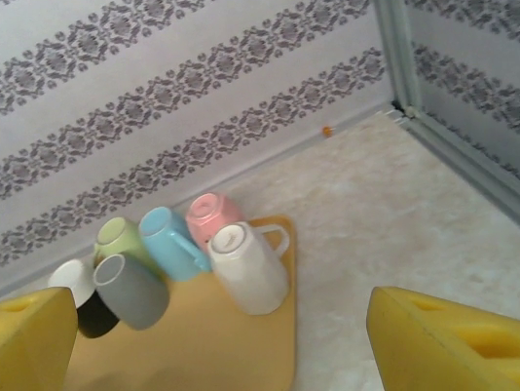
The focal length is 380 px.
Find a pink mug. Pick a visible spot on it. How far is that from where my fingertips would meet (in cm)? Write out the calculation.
Where the fingertips would meet: pixel (221, 306), depth: about 9.3 cm
Pink mug: pixel (211, 211), depth: about 52.1 cm
Ahead = object depth - fingertip depth = 52.1 - 9.3 = 42.8 cm
Right of the fingertips: about -1.1 cm
Down from the fingertips: about 3.2 cm
Straight-line distance = sqrt(ahead^2 + right^2 + down^2) = sqrt(42.8^2 + (-1.1)^2 + 3.2^2) = 42.9 cm
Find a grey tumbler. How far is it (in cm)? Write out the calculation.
Location: (131, 291)
Edge pixels: (99, 263), (160, 317)
Size in pixels = sqrt((160 - 99)^2 + (317 - 263)^2) = 81 px
True size: about 11.9 cm
Depth = focal length * true size / size in pixels = 380 * 11.9 / 81 = 55.8 cm
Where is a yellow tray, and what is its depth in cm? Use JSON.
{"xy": [204, 346], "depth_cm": 50.0}
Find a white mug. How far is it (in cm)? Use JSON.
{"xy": [248, 266], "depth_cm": 45.2}
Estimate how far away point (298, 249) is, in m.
0.554
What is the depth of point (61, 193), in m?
0.733
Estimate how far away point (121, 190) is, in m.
0.751
